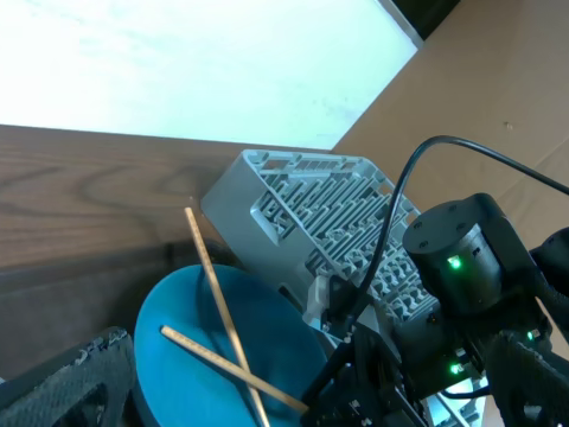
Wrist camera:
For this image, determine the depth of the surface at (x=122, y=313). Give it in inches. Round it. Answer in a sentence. The distance between the lens and the surface at (x=122, y=313) is 14 inches.
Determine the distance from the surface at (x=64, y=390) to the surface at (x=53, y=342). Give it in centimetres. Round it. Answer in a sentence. The direct distance between the surface at (x=64, y=390) and the surface at (x=53, y=342) works out to 28 centimetres.
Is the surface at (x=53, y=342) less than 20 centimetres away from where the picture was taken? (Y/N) N.
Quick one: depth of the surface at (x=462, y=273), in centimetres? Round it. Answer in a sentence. Along the camera's viewing axis, the surface at (x=462, y=273) is 24 centimetres out.
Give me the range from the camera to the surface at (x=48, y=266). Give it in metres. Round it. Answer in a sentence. In this image, the depth of the surface at (x=48, y=266) is roughly 0.35 metres.
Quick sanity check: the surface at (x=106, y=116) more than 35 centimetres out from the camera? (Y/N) Y.
